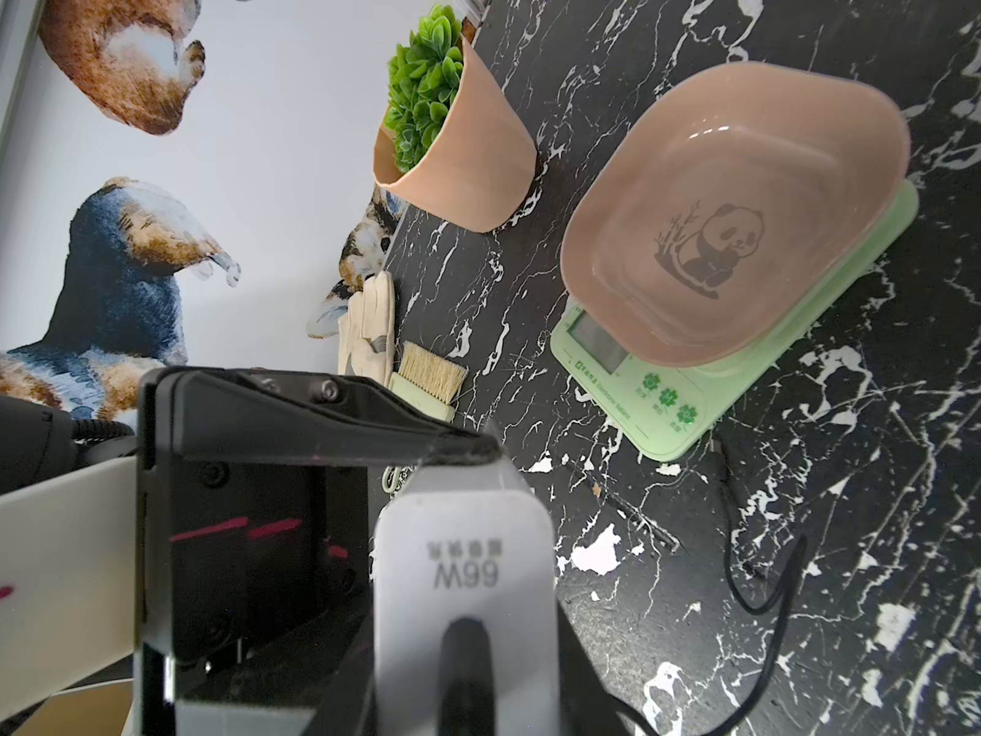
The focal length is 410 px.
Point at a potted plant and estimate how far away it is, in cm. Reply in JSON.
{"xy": [455, 149], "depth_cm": 34.4}
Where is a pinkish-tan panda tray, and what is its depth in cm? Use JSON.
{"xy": [750, 180], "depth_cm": 23.5}
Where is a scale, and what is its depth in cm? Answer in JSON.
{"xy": [664, 405], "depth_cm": 25.9}
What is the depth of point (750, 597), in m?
0.224
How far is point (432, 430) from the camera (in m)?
0.111
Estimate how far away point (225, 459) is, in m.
0.100
